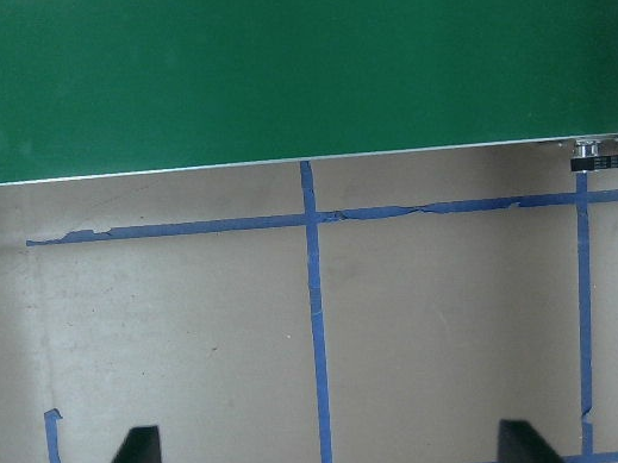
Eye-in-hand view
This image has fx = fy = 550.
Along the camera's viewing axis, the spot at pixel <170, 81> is 401 millimeters out.
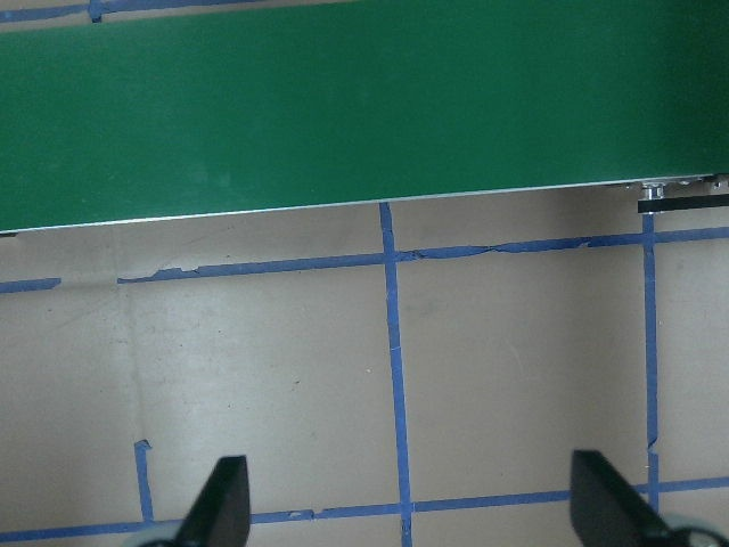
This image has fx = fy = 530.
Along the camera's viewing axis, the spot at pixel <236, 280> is 492 millimeters out.
